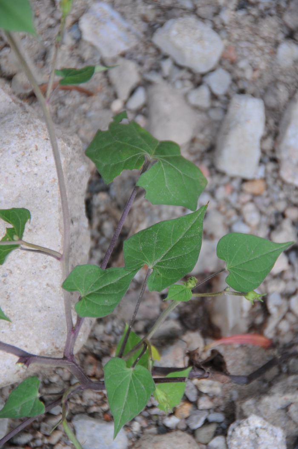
> how long is the thing, the purple stem seen at x=104, y=263
Tell me briefly.
around 10.0 cm
> Teleop here, how wide is the purple stem seen at x=104, y=263 so I can set the jaws? Tell me briefly.
Somewhere near 0.2 cm.
> Which is closest to the camera between the gray gravel stone seen at x=241, y=136 and the thin branching stem seen at x=60, y=175? Answer in a sentence.
The thin branching stem is in front.
> Give the true size of the arrowhead-shaped leaf seen at x=132, y=156 along its longest axis. Tell me briefly.
Approximately 5.9 cm.
> i need the depth for the purple stem seen at x=104, y=263
Answer in a sentence.
That's 28.8 cm.
> Depth reading at the arrowhead-shaped leaf seen at x=132, y=156? Tell me briefly.
29.9 cm or so.
> Across, is the gray gravel stone seen at x=241, y=136 bigger than 5 cm? Reply YES or NO.
NO
> What is the real-world size of the gray gravel stone seen at x=241, y=136 at its longest? Tell me briefly.
around 4.7 cm
